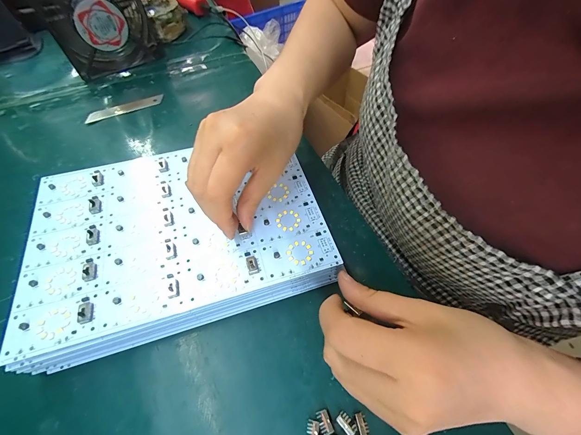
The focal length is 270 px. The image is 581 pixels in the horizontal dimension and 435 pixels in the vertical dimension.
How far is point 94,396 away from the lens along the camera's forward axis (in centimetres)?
19.3

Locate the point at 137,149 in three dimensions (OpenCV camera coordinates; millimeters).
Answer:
(-183, -81, 326)

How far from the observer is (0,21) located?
417mm

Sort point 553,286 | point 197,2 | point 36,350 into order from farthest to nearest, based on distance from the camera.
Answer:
point 197,2, point 36,350, point 553,286

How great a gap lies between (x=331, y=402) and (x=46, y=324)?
206mm

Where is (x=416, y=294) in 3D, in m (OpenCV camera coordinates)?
(0.120, 0.073, 0.259)

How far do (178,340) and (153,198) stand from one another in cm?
12.5

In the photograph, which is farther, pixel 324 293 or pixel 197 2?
pixel 197 2

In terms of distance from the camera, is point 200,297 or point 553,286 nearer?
point 553,286

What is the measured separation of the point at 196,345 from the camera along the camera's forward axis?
8.29 inches

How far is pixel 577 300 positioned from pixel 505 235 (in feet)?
0.145

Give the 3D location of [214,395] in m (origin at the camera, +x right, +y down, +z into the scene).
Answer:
(-0.054, 0.127, 0.194)

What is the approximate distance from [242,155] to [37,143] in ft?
1.044

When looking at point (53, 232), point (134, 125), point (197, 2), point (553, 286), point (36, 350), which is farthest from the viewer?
point (197, 2)

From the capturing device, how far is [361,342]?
0.128 meters

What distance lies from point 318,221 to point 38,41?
564mm

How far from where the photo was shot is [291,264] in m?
0.213

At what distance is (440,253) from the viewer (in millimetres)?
178

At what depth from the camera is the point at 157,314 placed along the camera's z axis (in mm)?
193

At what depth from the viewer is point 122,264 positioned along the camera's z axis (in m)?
0.215

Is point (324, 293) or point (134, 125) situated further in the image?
point (134, 125)

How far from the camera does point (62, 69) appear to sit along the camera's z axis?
1.327 feet

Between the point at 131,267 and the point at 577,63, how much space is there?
0.293 meters
